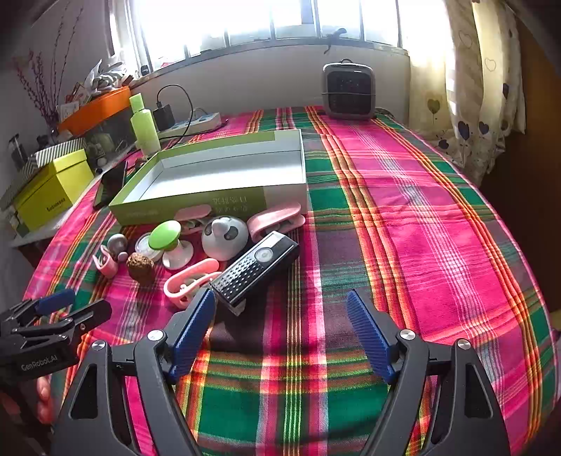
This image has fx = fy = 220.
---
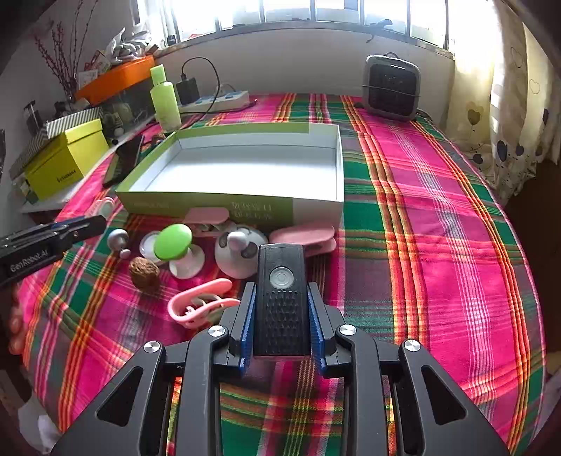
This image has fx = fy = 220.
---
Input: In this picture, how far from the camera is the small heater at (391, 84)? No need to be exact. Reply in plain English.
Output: The photo places the small heater at (391, 84) at a depth of 11 inches.
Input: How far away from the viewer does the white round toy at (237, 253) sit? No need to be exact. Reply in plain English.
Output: From the viewpoint of this photo, the white round toy at (237, 253) is 6 inches away.
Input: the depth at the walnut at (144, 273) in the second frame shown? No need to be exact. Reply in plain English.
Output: The scene depth at the walnut at (144, 273) in the second frame shown is 5 inches.
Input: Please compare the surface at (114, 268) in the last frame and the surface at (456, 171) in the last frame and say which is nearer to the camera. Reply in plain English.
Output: Between the surface at (114, 268) in the last frame and the surface at (456, 171) in the last frame, the one closer to the camera is the surface at (114, 268) in the last frame.
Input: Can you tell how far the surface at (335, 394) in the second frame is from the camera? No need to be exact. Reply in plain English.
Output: The scene depth at the surface at (335, 394) in the second frame is 4 inches.
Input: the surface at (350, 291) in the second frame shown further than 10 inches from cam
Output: no
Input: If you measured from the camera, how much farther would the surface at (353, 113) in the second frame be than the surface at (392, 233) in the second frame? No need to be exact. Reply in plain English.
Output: The offset in depth of the surface at (353, 113) in the second frame relative to the surface at (392, 233) in the second frame is 8 inches.
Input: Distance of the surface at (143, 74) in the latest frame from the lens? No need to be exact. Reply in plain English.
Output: From where the picture was taken, the surface at (143, 74) in the latest frame is about 16 inches away.
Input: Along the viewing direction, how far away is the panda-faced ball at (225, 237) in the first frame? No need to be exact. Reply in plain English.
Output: The scene depth at the panda-faced ball at (225, 237) in the first frame is 7 inches.
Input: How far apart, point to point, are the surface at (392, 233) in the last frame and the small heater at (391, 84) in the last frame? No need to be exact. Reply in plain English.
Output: A straight line from the surface at (392, 233) in the last frame to the small heater at (391, 84) in the last frame would be 13 inches long.
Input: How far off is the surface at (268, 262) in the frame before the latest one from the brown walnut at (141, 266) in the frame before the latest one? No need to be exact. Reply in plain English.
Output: The real-world distance between the brown walnut at (141, 266) in the frame before the latest one and the surface at (268, 262) in the frame before the latest one is approximately 4 inches.
